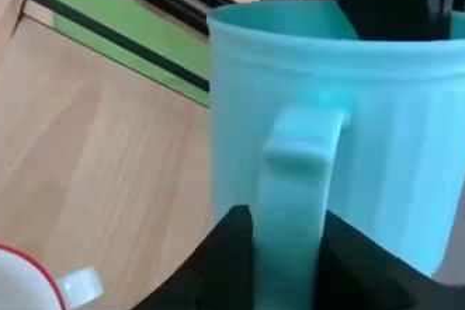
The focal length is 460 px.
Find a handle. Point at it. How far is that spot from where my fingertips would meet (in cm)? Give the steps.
Where the fingertips would meet: at (275, 225), depth ≈ 11.0 cm
Handle: at (302, 142), depth ≈ 8.6 cm
Ahead = object depth − fingertip depth = 8.6 − 11.0 = -2.4 cm
Right of the fingertips ≈ 0.3 cm
Down from the fingertips ≈ -2.0 cm
Straight-line distance = √(ahead² + right² + down²) = √((-2.4)² + 0.3² + (-2.0)²) = 3.1 cm
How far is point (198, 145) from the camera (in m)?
0.413
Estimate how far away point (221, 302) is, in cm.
6.1
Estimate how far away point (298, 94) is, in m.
0.109
